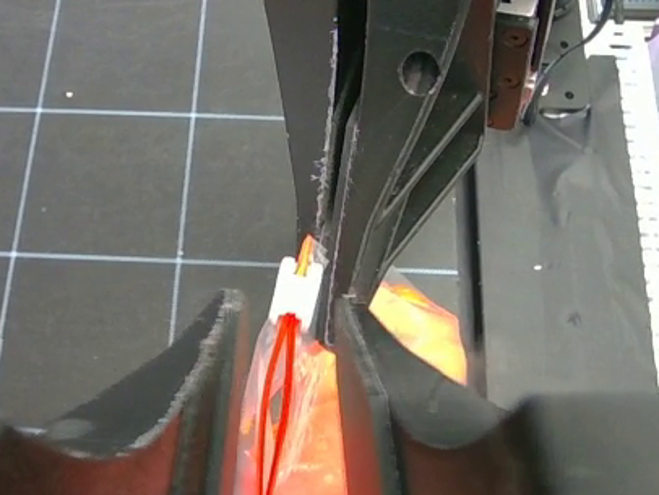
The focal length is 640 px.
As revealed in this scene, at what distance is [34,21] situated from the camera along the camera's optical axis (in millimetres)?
453

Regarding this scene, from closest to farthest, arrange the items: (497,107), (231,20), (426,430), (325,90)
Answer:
(426,430), (325,90), (497,107), (231,20)

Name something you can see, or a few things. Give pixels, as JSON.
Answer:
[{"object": "red-orange zipper", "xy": [278, 440]}]

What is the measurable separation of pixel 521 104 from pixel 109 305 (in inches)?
11.88

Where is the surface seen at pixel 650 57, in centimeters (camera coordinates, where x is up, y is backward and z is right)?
(13.6, -46.0, 23.0)

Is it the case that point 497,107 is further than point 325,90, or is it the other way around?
point 497,107

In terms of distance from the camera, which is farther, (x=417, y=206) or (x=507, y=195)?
(x=507, y=195)

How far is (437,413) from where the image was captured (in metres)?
0.080

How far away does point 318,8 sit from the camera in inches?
5.26

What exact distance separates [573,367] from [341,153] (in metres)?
0.302

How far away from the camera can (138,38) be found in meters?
0.453

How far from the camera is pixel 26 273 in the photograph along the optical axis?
15.88 inches

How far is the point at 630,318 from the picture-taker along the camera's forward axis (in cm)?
40.7

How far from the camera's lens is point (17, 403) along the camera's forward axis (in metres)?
0.381

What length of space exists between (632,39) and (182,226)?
34.6 cm

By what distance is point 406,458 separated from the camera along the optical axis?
6.2 cm

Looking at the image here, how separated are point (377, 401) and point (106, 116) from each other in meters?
0.402

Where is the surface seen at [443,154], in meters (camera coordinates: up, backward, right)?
(0.027, -0.185, 0.033)
